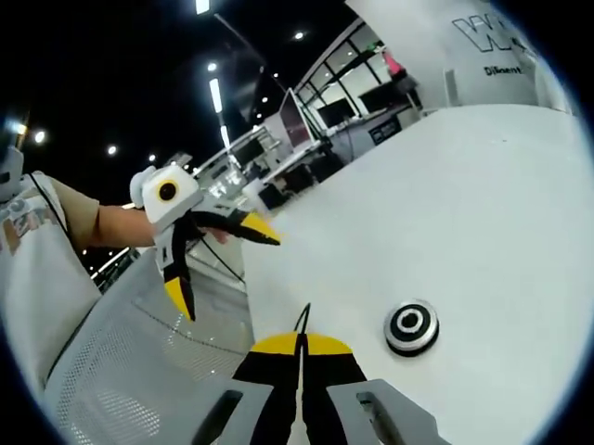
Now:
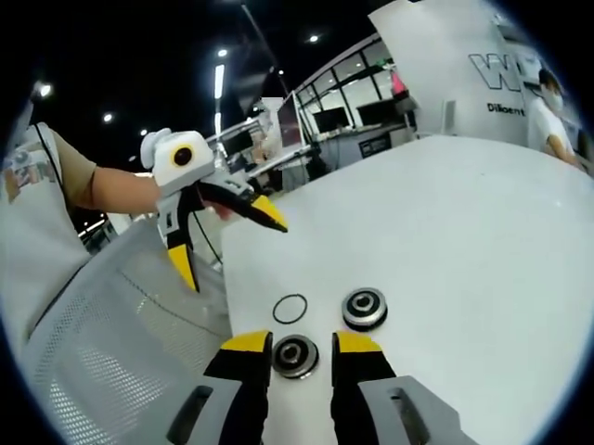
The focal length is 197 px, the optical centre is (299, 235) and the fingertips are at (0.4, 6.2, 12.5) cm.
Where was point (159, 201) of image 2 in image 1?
[155, 236]
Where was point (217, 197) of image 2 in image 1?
[211, 222]
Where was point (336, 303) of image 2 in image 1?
[374, 325]
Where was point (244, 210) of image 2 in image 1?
[237, 230]
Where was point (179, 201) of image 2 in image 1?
[173, 234]
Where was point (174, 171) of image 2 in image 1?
[163, 206]
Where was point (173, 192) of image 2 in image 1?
[166, 226]
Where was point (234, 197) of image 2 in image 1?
[224, 219]
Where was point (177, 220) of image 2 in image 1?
[172, 253]
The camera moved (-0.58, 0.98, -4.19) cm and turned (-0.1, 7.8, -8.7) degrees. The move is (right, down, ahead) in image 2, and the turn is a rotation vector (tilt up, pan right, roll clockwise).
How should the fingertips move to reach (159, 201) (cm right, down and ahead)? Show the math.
Match in image 1: (155, 236)
Lens distortion: noticeable, but triangulation still works here
Without the rotation = (155, 236) rotated by (0.1, -7.8, 8.7) degrees = (111, 209)
Shift in x = 111 - 159 = -48 px
Pixels from centre = 111 - 299 = -188 px
Depth = (focal length · move right - pixels from centre · move ahead) / shift = (197 · (-0.58) - (-188) · (-4.19)) / (-48) = (-114.26 - 787.72) / (-48) = -901.98 / (-48) = 18.8 cm
Right of the camera ≈ -16.7 cm
Down from the camera ≈ -4.0 cm
Offset = (right, down, depth) - fingertips = (-16.7, -4.0, 18.8) - (0.4, 6.2, 12.5) = (-17.1, -10.2, 6.3) cm
Between the fingers? no
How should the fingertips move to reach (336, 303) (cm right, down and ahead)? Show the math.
Match in image 1: (374, 325)
Lens distortion: too large to triangulate
Estimated depth ≈ 20.2 cm
Right of the camera ≈ 4.0 cm
Down from the camera ≈ 7.4 cm
Offset = (right, down, depth) - fingertips = (4.0, 7.4, 20.2) - (0.4, 6.2, 12.5) = (3.6, 1.2, 7.7) cm
Between the fingers? no
